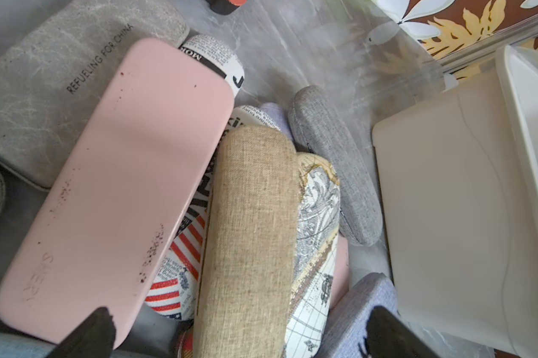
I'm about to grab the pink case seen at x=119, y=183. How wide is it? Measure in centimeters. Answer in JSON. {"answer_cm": 6.8}
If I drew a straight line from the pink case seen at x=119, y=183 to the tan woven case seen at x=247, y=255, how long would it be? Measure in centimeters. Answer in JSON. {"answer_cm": 8.4}
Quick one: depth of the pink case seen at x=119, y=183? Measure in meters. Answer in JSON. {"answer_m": 0.156}
